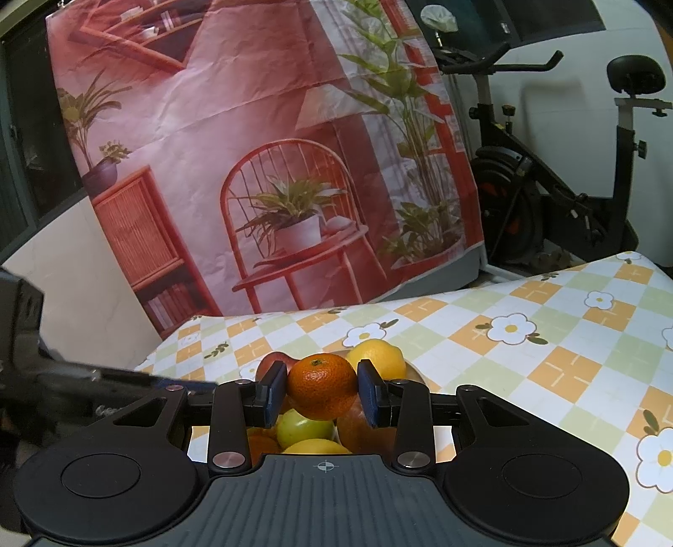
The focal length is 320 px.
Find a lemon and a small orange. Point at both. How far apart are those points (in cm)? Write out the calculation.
Lemon: pixel (386, 357), depth ≈ 25.3 cm
Small orange: pixel (323, 381), depth ≈ 12.6 cm
Gap across the image ≈ 5.5 cm
Depth gap = 25.3 − 12.6 = 12.7 cm
Straight-line distance = √(gap across the image² + depth gap²) = √(5.5² + 12.7²) = 13.8 cm
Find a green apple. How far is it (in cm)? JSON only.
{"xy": [293, 428], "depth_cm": 22.9}
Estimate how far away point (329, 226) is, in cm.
94.4
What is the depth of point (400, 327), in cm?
37.8
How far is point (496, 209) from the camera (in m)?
1.10
